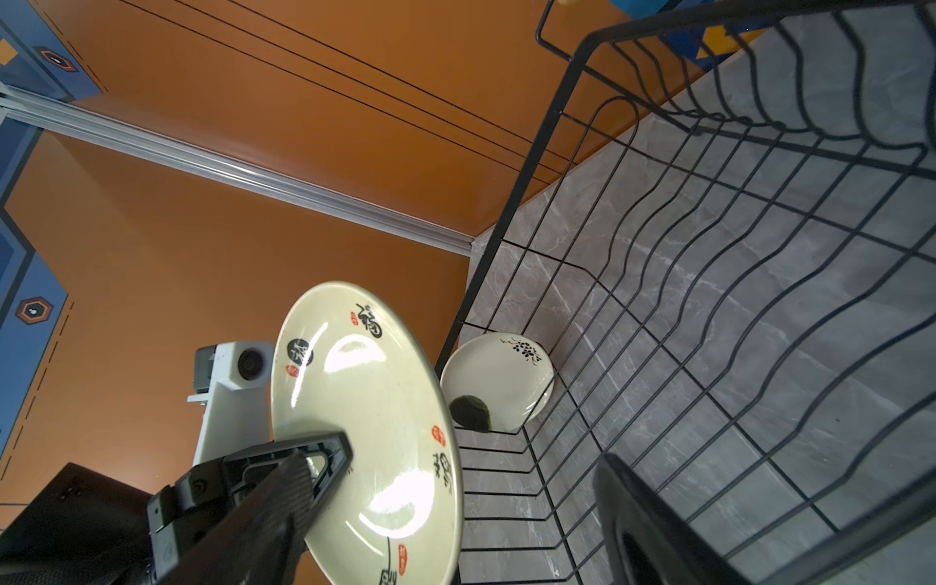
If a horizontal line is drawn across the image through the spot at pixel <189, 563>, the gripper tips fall above it.
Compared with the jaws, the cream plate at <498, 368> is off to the right.
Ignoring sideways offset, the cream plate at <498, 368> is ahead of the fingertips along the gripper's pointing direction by 0.289 m.
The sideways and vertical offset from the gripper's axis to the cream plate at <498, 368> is 0.061 m right and 0.211 m down.
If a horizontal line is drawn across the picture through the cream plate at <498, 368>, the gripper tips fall below it.
